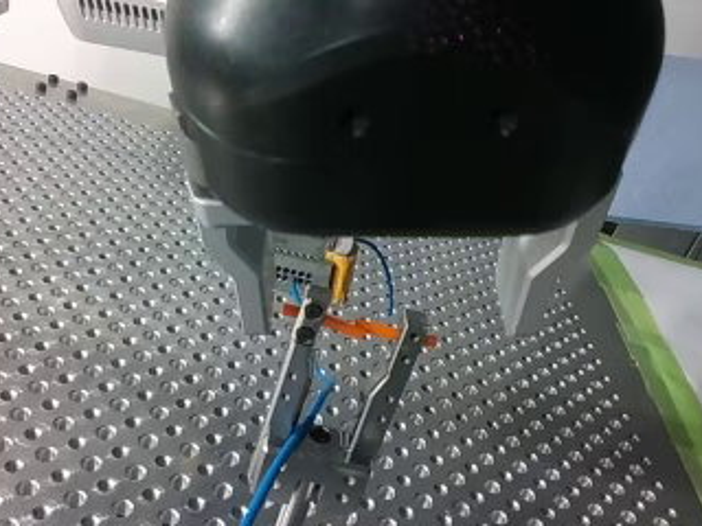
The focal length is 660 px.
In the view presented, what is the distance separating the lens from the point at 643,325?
0.579 metres

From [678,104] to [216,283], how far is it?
719 mm

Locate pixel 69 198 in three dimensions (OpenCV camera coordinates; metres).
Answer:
(-0.209, -0.048, 0.493)

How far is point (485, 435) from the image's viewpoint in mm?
394

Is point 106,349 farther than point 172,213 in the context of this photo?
No

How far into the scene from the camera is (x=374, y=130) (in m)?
0.078

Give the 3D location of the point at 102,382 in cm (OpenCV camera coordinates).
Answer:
(-13.0, 6.2, 34.4)

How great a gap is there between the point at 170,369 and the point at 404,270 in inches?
9.15

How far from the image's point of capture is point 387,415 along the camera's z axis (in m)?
0.171

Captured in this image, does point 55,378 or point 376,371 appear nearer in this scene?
point 55,378

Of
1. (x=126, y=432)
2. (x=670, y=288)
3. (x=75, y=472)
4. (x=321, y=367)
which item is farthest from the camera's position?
(x=670, y=288)

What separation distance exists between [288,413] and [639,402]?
14.74 inches

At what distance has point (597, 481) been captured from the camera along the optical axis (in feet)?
1.262

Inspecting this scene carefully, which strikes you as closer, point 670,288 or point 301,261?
point 301,261

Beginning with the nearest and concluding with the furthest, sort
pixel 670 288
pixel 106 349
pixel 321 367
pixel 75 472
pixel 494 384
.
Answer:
pixel 75 472 → pixel 106 349 → pixel 321 367 → pixel 494 384 → pixel 670 288

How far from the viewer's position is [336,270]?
33.5 cm

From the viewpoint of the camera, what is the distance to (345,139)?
7.9 centimetres

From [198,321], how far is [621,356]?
32.6 centimetres

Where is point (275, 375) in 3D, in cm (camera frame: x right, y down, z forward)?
(-4.4, 6.6, 38.6)

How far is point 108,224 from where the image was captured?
0.479m

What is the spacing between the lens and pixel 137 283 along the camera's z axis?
0.425 m

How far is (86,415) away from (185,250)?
0.173 metres
